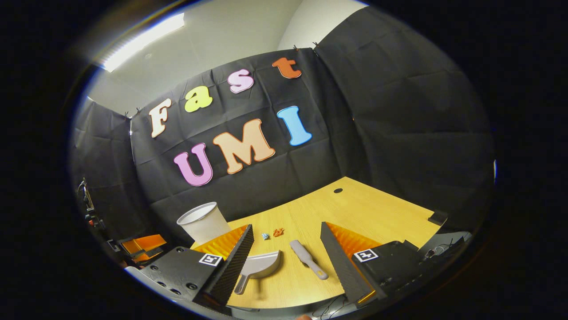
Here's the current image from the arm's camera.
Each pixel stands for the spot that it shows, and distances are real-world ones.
Query: How much distance lies between the spot at [206, 255] and the spot at [213, 109], point to point?
Result: 46.7 inches
Query: Tell me the distance from the viewpoint to the spot at [266, 173].
Result: 41.3 inches
Query: For this image, is the camera closer to the spot at [400, 210] or not, when compared with the spot at [213, 109]?
Result: yep
Query: distance from camera to the spot at [206, 255]?
Result: 3.1 inches
Query: I want to know how far the spot at [274, 226] is from the camera.
Result: 28.3 inches
